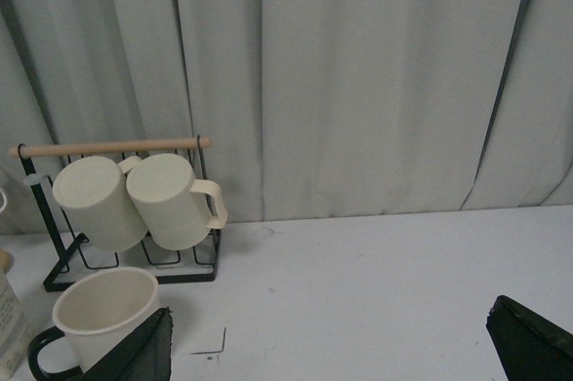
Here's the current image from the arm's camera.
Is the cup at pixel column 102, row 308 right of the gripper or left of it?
left
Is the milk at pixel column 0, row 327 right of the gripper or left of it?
left
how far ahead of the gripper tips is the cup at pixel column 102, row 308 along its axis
approx. 0.229 meters
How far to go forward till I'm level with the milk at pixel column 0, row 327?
approx. 0.202 meters
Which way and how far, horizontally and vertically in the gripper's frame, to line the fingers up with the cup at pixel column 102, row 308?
0.199 meters to the left / 0.210 meters down
